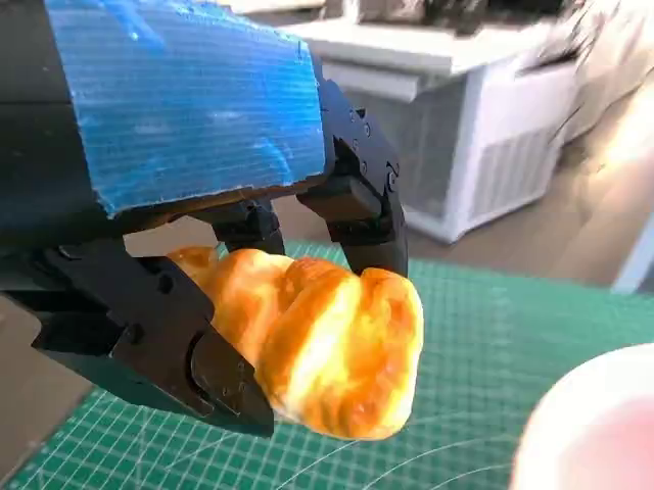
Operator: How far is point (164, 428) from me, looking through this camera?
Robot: ~9.4 inches.
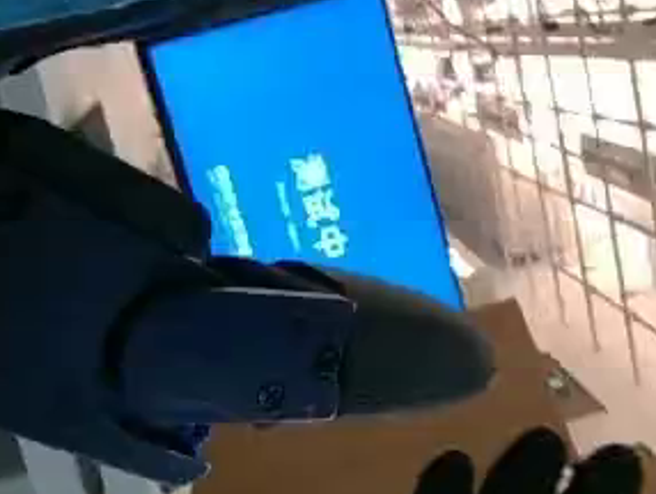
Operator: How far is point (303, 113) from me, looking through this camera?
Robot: ~52.7 inches.
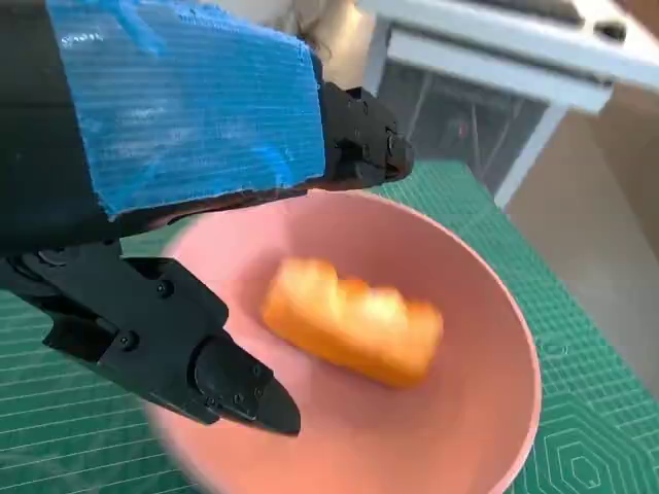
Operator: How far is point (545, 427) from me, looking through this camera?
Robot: ~11.0 inches.
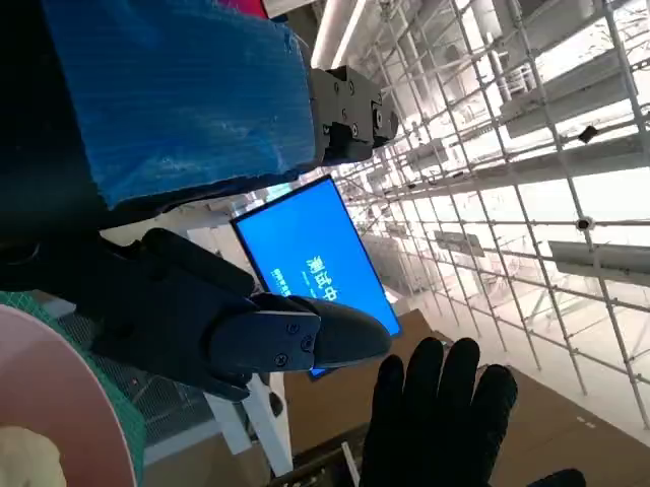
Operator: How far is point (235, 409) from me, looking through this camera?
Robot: ~45.3 inches.
